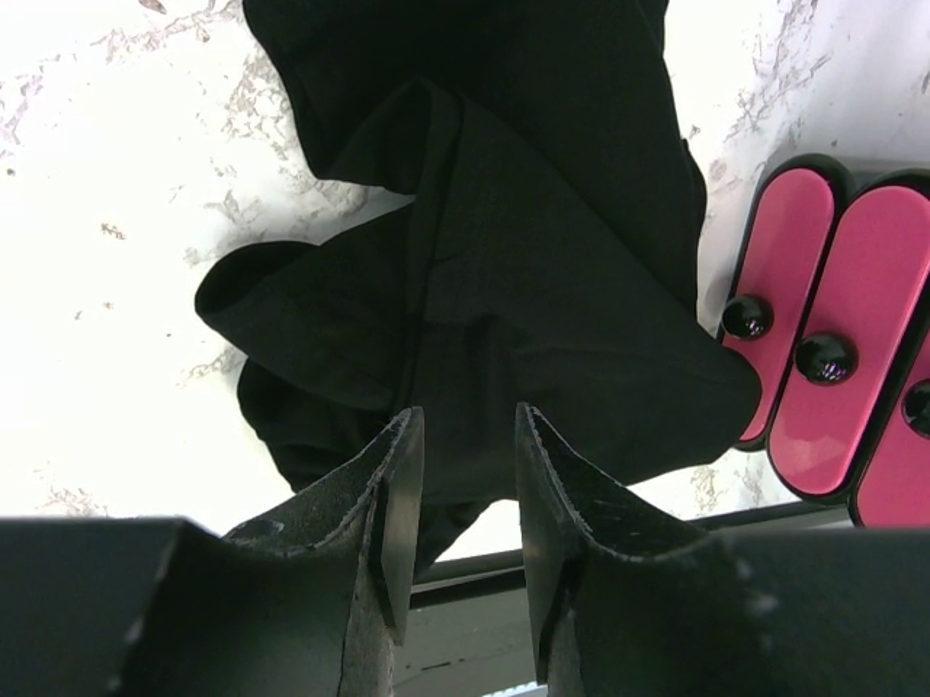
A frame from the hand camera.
### Which way should I jog the tool to line it up with the black cloth at <534, 275>, left or right? Use a full sentence.
In this image, the black cloth at <534, 275> sits on the gripper's right.

### How far must the end effector move forward until its tips are level with the black cloth at <534, 275> in inches? Use a full sentence.
For the fingertips to be even with the black cloth at <534, 275>, the arm must advance 4.0 inches.

